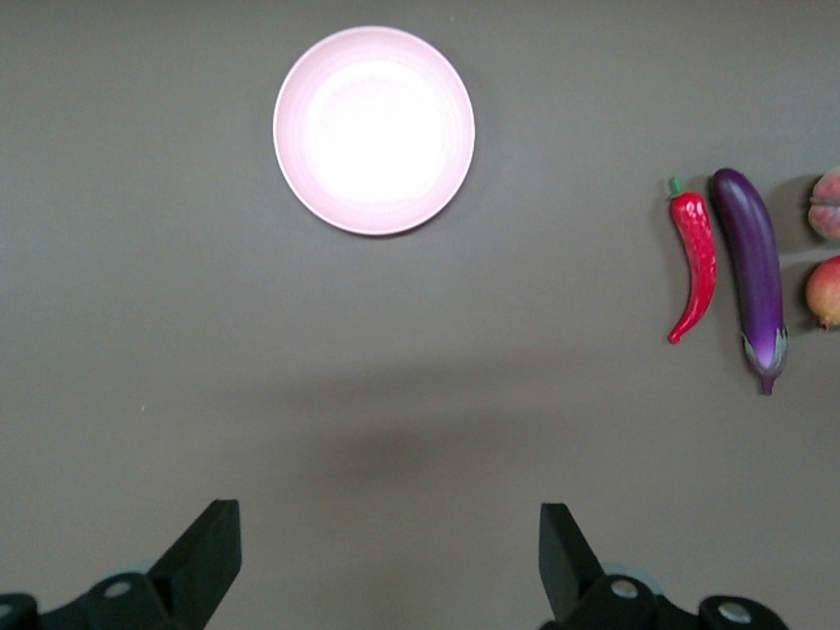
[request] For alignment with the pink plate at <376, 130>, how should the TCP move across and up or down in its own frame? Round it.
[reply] Left 4 cm and up 22 cm.
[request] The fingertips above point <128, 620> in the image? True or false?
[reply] True.
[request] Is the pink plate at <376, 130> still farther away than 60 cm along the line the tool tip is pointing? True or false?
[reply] False.
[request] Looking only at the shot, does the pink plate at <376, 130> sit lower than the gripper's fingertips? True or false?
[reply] False.
